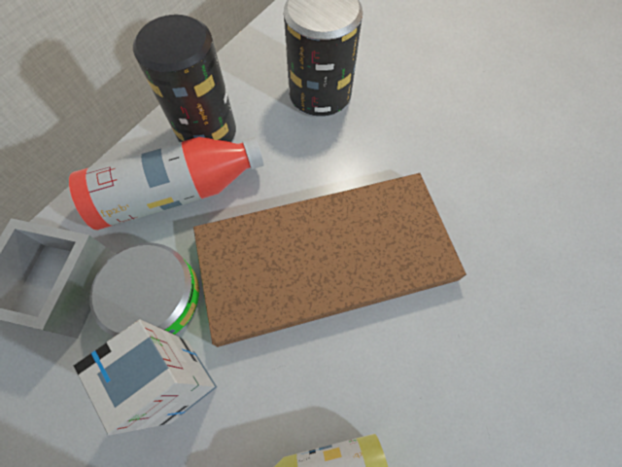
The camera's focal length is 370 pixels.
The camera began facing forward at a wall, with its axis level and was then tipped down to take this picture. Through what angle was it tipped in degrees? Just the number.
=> 67
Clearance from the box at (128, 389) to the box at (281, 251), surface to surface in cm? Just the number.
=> 1.7
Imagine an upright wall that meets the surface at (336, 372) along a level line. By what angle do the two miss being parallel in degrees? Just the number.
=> 90
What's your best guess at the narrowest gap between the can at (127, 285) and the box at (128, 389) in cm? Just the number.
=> 1.1
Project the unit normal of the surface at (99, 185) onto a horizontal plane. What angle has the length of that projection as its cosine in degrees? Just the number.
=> 75
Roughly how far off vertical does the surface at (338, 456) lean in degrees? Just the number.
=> 42
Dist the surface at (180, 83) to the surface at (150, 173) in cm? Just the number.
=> 8.3
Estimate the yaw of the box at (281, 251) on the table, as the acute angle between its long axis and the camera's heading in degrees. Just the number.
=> 74
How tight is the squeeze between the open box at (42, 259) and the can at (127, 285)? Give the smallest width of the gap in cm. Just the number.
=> 1.0
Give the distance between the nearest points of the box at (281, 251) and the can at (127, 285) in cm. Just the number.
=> 0.6
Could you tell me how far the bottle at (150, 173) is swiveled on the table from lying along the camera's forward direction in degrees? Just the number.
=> 70
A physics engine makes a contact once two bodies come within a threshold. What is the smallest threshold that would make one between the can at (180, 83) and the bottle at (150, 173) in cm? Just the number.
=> 0.4
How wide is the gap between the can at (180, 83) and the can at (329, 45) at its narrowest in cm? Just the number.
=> 7.0
